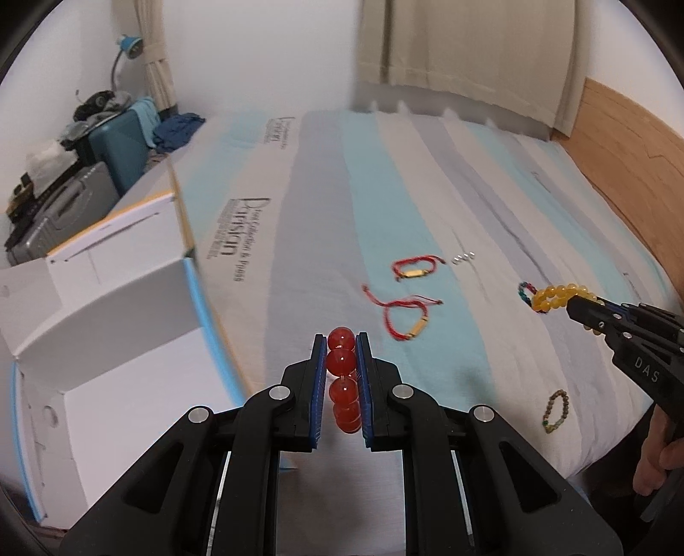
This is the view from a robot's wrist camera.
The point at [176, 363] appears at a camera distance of 28.6 cm.
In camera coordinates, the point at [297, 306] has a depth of 35.9 cm.
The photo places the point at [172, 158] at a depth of 77.1 cm.
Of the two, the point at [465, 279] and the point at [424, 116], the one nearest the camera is the point at [465, 279].
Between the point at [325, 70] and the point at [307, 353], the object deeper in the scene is the point at [325, 70].
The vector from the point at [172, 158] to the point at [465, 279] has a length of 103.3 cm.
